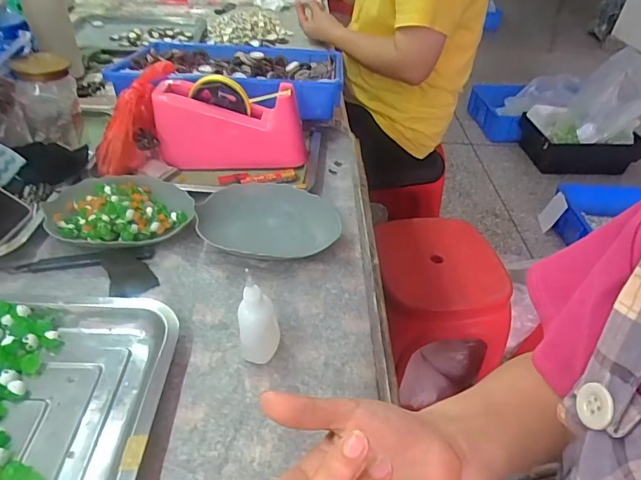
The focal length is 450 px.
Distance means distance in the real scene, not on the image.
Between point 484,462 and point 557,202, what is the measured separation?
1.554 metres

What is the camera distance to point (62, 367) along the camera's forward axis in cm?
39.6

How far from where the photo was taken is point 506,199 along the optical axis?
179.8 centimetres

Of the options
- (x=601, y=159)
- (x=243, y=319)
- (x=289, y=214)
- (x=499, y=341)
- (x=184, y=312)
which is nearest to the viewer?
(x=243, y=319)

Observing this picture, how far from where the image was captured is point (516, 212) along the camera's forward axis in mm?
1742

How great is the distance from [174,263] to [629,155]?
2.040 m

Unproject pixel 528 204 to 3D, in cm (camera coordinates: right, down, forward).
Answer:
(82.1, -13.9, 177.2)

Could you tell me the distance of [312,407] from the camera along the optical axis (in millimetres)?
267

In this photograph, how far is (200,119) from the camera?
0.584 m

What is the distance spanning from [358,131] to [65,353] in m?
0.834

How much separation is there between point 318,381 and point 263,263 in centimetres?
15.5

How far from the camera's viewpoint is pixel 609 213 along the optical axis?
1712 mm

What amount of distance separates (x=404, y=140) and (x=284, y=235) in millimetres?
622

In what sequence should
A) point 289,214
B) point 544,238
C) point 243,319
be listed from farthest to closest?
point 544,238 > point 289,214 > point 243,319

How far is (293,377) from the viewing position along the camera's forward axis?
1.310 feet

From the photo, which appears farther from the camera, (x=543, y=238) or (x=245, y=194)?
(x=543, y=238)

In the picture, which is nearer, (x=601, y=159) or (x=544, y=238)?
(x=544, y=238)

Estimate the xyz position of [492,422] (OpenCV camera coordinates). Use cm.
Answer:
(11.7, 12.4, 30.5)

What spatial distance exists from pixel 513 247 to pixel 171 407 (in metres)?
1.478

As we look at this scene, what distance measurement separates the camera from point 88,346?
412mm

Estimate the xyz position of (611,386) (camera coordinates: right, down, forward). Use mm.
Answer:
(153, 77, 235)

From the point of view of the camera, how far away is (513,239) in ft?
5.328

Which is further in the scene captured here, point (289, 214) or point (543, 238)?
point (543, 238)
